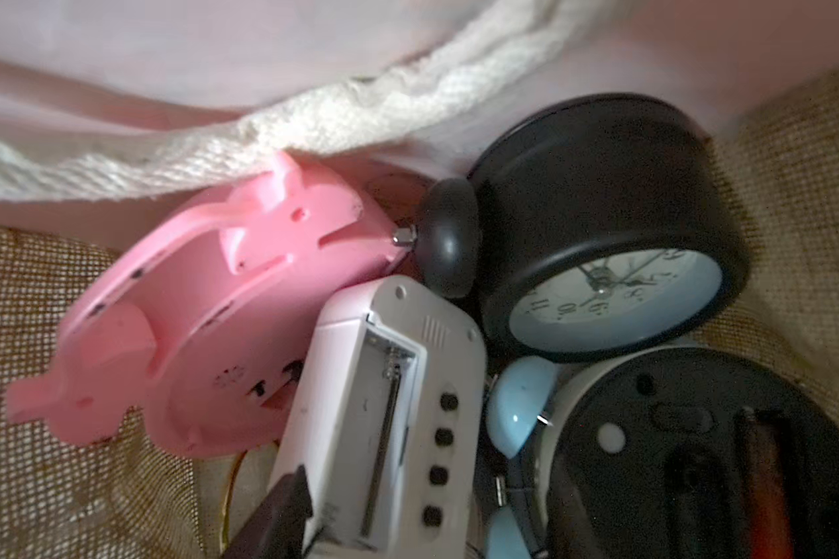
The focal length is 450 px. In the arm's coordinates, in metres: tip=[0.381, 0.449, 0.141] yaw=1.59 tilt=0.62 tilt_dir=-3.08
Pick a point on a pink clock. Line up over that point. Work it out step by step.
Pink clock: pixel (184, 336)
Where the gripper would land: (421, 468)
Error right in the image ≈ -0.062 m
Error up in the image ≈ 0.031 m
Image right, in the arm's axes = (cos(yaw), sin(yaw)) = (cos(1.59), sin(1.59)) = (-0.019, 1.000)
Image up, in the arm's axes = (-sin(yaw), cos(yaw)) = (-1.000, -0.019)
Move = error right × image right + error up × image up = -0.062 × (-0.019, 1.000) + 0.031 × (-1.000, -0.019) = (-0.030, -0.063) m
Target = tip + move = (0.381, 0.449) + (-0.030, -0.063) = (0.351, 0.386) m
Distance to move = √((-0.030)² + (-0.063)²) = 0.070 m
Lined up already (within 0.02 m)? 0.070 ≥ 0.02, so no
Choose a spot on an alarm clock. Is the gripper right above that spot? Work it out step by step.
Alarm clock: pixel (621, 251)
Where the gripper would land: (421, 468)
Error right in the image ≈ 0.053 m
Error up in the image ≈ 0.053 m
Image right, in the arm's axes = (cos(yaw), sin(yaw)) = (cos(1.59), sin(1.59)) = (-0.019, 1.000)
Image up, in the arm's axes = (-sin(yaw), cos(yaw)) = (-1.000, -0.019)
Move = error right × image right + error up × image up = 0.053 × (-0.019, 1.000) + 0.053 × (-1.000, -0.019) = (-0.054, 0.052) m
Target = tip + move = (0.381, 0.449) + (-0.054, 0.052) = (0.327, 0.501) m
Distance to move = √((-0.054)² + 0.052²) = 0.075 m
Lined up (within 0.02 m)? 0.075 ≥ 0.02, so no
